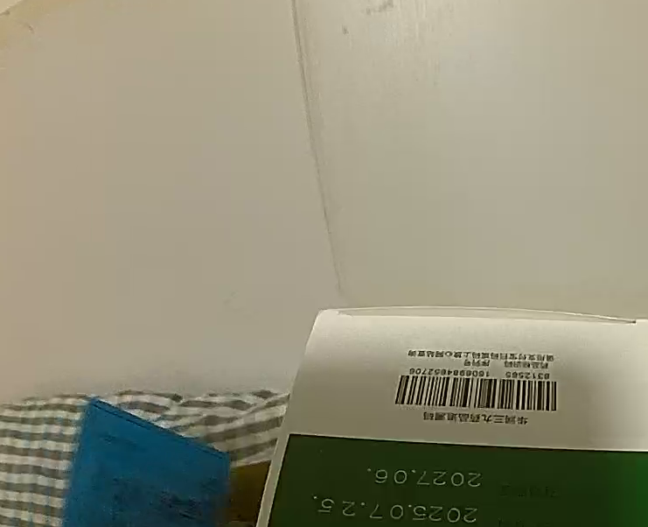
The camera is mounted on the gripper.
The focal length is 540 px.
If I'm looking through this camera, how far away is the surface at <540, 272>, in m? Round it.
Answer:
About 0.42 m.
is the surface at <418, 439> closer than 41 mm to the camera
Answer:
No
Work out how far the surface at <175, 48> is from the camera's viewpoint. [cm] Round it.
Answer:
Roughly 40 cm.
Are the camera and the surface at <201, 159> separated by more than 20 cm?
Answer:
Yes
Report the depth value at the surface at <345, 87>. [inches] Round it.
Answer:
It's 16 in away.
